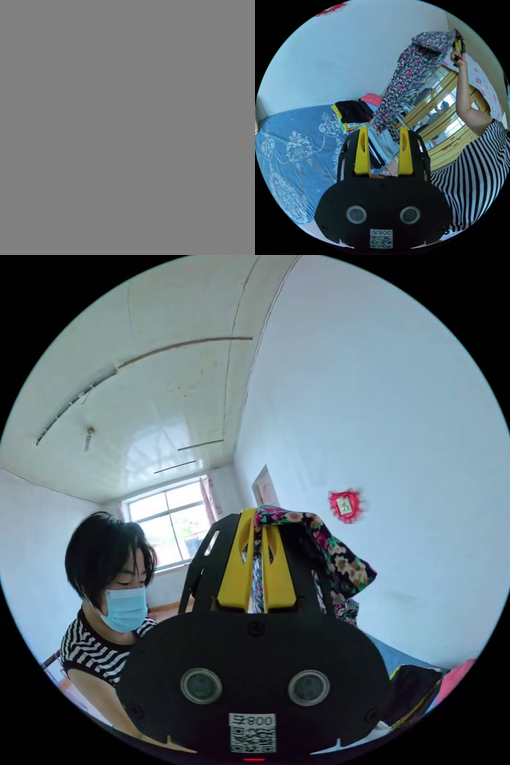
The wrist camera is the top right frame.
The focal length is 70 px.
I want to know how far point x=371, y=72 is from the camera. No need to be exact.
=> 1.02 m.
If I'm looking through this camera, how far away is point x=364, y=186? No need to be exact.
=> 0.05 m.
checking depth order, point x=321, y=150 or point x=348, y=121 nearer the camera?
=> Point x=321, y=150.
